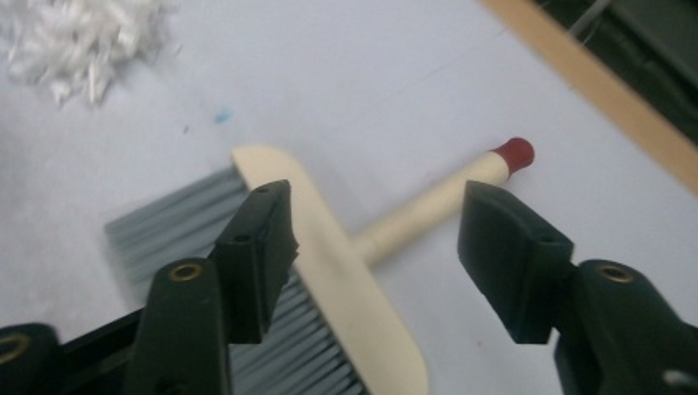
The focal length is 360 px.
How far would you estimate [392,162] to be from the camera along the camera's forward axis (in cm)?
23.8

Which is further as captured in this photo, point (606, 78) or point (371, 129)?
point (606, 78)

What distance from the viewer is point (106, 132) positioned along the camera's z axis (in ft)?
0.656

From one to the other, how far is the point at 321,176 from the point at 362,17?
15.3 cm

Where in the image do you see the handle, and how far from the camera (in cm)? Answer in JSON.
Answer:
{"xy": [428, 204], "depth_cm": 22.6}

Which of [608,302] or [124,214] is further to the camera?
[124,214]

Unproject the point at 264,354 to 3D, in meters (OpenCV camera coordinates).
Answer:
(-0.038, 0.070, 0.159)

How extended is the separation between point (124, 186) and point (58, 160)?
36mm

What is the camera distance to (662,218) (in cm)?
27.7

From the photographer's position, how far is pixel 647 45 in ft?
4.101

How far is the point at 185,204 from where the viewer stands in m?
0.190

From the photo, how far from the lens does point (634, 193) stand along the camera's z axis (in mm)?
281

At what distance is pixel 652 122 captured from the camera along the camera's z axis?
34.5cm

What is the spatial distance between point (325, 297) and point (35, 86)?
0.201m

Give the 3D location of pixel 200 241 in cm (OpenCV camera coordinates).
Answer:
(-7.6, 2.3, 18.3)

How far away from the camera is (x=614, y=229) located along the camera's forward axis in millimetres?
261

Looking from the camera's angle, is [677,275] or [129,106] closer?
[129,106]

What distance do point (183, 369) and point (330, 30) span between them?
272 millimetres
